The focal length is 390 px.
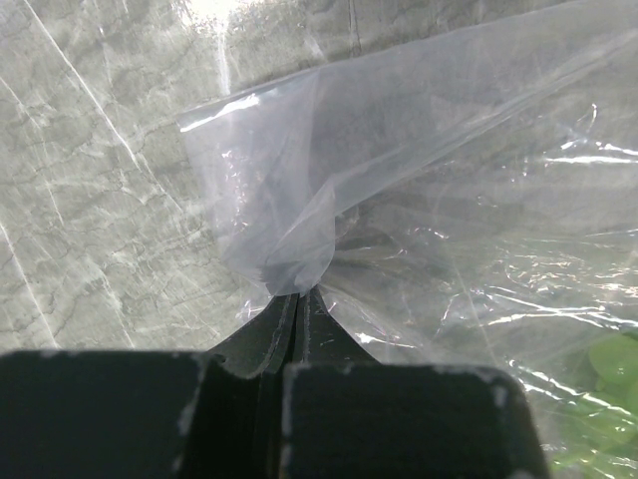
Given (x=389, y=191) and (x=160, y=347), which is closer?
(x=389, y=191)

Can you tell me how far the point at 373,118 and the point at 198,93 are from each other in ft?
0.17

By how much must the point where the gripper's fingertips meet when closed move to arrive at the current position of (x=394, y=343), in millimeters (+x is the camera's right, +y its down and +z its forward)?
(38, 25, 15)

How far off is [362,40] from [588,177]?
83 millimetres

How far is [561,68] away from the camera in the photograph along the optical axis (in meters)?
0.11

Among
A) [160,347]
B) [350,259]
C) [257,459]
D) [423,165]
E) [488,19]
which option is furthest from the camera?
[160,347]

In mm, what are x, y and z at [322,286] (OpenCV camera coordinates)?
(2, 17, 149)

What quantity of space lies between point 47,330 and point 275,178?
133 millimetres

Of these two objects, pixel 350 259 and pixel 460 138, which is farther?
pixel 350 259

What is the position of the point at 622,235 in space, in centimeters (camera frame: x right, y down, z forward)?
(10.4, -0.2, 13.2)

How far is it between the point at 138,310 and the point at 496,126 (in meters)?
0.15

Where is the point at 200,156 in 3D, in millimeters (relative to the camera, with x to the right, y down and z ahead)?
(-38, -28, 125)

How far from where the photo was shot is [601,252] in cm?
13.6

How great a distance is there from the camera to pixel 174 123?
120mm

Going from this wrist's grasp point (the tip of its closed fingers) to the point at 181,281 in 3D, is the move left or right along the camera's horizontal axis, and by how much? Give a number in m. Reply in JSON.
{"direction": "left", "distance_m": 0.048}

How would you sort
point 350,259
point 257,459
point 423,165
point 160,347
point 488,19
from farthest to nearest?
point 160,347, point 350,259, point 423,165, point 488,19, point 257,459

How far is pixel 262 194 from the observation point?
0.429 ft

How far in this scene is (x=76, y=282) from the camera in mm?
157

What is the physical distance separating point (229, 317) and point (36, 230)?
8.0cm

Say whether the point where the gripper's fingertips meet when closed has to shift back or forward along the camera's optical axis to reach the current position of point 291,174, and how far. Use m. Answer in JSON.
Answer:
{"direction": "back", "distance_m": 0.024}

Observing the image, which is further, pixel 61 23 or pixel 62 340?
pixel 62 340

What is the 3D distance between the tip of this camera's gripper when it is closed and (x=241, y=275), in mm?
24

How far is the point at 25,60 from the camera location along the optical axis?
4.41 inches

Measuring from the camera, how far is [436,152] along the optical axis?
120mm

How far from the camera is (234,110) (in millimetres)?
116

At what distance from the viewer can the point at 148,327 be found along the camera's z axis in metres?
0.17
